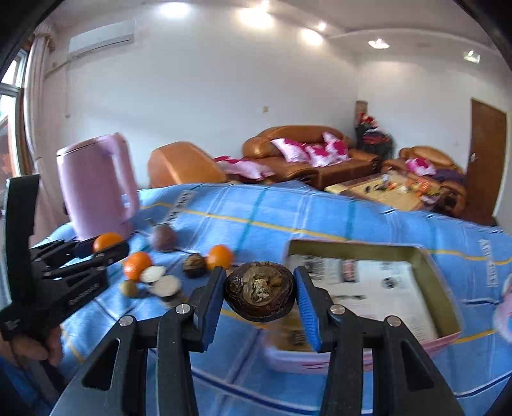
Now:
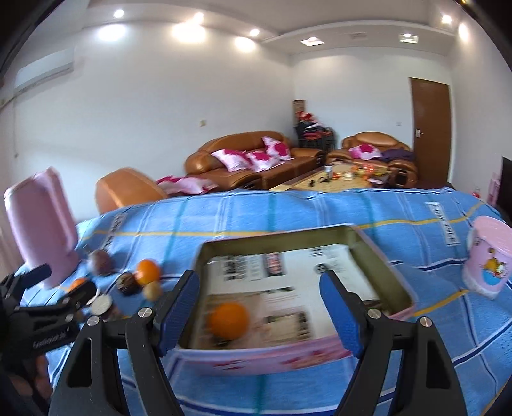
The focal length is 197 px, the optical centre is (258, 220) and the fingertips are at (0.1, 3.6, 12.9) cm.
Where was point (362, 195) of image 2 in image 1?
[429, 221]
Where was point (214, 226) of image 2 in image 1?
[294, 222]
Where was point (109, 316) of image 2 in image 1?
[172, 299]
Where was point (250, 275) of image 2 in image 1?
[327, 277]
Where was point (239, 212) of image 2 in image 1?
[320, 214]
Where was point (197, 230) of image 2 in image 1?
[276, 224]
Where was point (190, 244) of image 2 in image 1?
[266, 236]
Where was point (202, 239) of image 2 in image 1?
[280, 234]
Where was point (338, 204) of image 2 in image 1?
[409, 225]
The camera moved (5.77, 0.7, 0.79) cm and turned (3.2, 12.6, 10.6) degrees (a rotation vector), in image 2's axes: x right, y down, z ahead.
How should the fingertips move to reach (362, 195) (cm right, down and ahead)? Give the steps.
In image 1: (429, 221)
Lens distortion: too large to triangulate
Depth ≈ 29.2 cm
Right of the camera ≈ 17.3 cm
Down from the camera ≈ -4.2 cm
Offset = (right, down, depth) - fingertips = (17.3, -4.2, 29.2) - (0.1, 3.6, 12.9) = (17.2, -7.8, 16.3) cm
Between the fingers? no
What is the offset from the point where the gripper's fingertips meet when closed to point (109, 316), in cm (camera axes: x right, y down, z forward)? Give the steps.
In image 1: (172, 299)
Lens distortion: too large to triangulate
Depth ≈ 15.6 cm
Right of the camera ≈ -17.0 cm
Down from the camera ≈ 11.0 cm
Offset = (right, down, depth) - fingertips = (-17.0, 11.0, 15.6) - (0.1, 3.6, 12.9) = (-17.1, 7.4, 2.7) cm
Between the fingers? no
